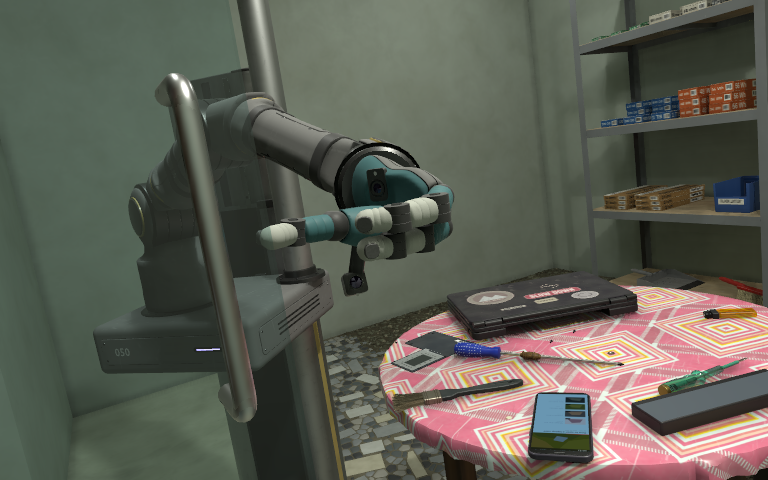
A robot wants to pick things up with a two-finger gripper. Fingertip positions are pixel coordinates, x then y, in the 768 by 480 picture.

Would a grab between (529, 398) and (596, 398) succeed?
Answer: No

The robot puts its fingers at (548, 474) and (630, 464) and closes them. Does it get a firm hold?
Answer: No

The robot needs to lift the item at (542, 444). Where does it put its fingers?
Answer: [[525, 424], [599, 427]]

